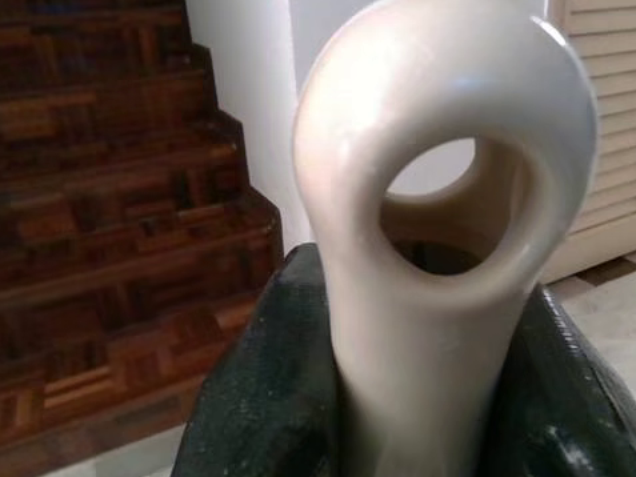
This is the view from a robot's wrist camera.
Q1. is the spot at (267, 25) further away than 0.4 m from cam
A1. Yep

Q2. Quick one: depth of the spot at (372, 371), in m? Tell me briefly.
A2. Around 0.061 m.

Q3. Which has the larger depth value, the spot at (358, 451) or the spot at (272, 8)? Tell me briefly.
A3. the spot at (272, 8)

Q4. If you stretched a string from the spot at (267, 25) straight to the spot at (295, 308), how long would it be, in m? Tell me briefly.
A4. approx 0.899 m

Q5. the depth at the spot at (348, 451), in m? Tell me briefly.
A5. Roughly 0.071 m from the viewpoint.

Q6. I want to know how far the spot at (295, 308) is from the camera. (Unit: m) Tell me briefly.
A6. Looks like 0.063 m.

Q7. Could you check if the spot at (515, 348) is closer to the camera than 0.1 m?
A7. Yep

